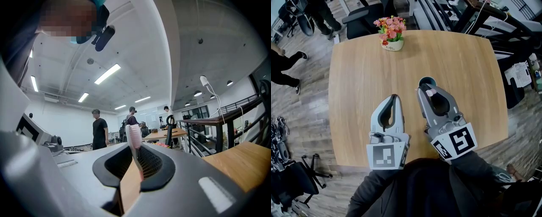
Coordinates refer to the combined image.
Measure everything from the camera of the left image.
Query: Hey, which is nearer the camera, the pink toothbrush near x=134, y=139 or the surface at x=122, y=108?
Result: pink toothbrush near x=134, y=139
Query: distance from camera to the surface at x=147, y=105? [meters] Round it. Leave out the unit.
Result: 5.25
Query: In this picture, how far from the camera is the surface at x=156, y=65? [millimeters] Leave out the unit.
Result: 2518
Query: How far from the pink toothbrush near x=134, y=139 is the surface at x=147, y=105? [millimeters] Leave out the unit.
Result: 5256
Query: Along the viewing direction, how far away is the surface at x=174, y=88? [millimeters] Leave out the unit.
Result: 2046
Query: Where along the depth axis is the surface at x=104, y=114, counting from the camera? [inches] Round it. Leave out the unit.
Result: 222
